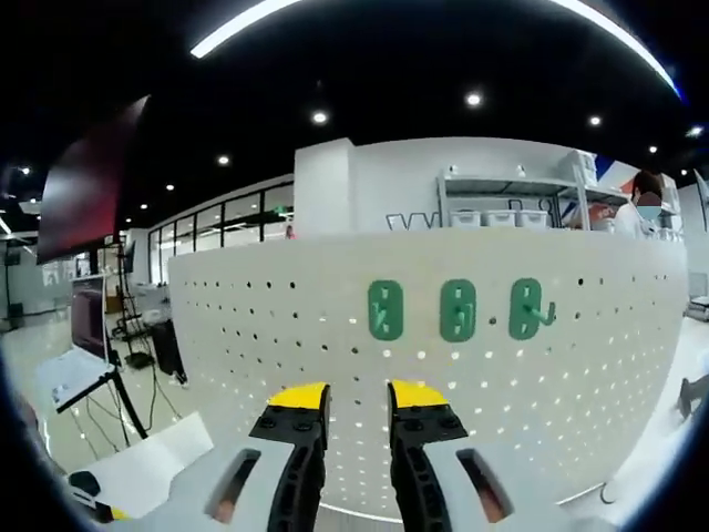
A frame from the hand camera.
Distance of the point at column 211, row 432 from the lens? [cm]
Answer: About 27.7 cm.
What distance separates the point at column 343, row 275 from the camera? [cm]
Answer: Somewhere near 17.3 cm.
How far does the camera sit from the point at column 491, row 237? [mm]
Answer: Its depth is about 138 mm.
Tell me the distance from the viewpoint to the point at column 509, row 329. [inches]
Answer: Estimated at 5.4 in.
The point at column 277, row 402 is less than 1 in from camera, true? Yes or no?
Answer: No.
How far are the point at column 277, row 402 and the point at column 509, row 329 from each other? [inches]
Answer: It comes to 5.9 in.
